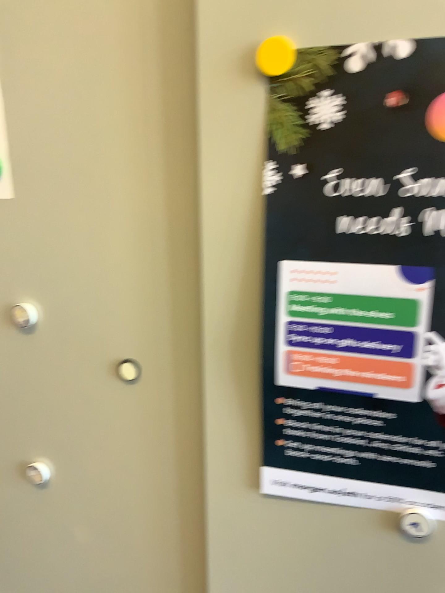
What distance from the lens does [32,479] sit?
67 cm

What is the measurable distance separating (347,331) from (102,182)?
289mm

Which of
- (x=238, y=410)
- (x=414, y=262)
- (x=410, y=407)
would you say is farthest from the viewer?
(x=238, y=410)

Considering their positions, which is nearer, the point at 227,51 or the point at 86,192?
the point at 227,51

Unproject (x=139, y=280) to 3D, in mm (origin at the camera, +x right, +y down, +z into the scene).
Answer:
(-88, -10, 530)

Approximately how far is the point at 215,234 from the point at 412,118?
198 mm

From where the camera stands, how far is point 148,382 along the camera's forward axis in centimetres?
57

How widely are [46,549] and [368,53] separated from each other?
716 millimetres

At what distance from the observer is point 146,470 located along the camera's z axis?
23.6 inches

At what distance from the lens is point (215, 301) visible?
1.63ft

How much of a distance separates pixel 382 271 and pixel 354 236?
0.12 ft

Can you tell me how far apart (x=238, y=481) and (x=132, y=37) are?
461mm

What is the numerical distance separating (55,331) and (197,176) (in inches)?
10.1

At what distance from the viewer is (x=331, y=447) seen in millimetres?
482

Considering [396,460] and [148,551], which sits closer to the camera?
[396,460]

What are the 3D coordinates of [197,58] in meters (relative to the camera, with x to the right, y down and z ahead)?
(-0.02, -0.21, 0.45)

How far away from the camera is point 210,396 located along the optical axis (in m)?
0.51

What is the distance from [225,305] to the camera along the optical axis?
50cm

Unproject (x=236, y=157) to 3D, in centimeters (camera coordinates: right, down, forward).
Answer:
(1, -12, 45)

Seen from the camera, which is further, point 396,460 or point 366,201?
point 396,460

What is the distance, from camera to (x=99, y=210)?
20.7 inches

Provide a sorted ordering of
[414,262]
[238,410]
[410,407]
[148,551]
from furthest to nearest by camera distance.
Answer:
[148,551], [238,410], [410,407], [414,262]

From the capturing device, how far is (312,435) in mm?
485
